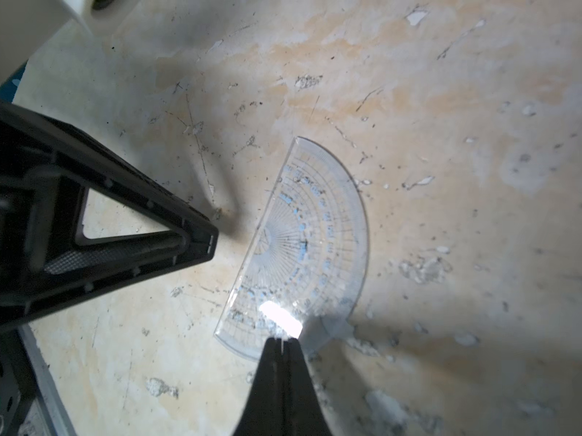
Pick the farther one: the spot at [434, 176] or the spot at [190, 367]. I'd go with the spot at [190, 367].
Pick the farther one: the spot at [286, 213] or the spot at [433, 293]. I'd go with the spot at [286, 213].
Please determine how far apart the spot at [190, 367] and the spot at [434, 176] are. They're about 147 mm apart.
Distance of the spot at [453, 124] from the lens? I'd say 97 mm.
Compute the depth of the spot at [415, 17] in camera coordinates. 108 mm, roughly.
What's the distance from my viewpoint to the spot at [342, 222]? It's roughly 109 mm from the lens.
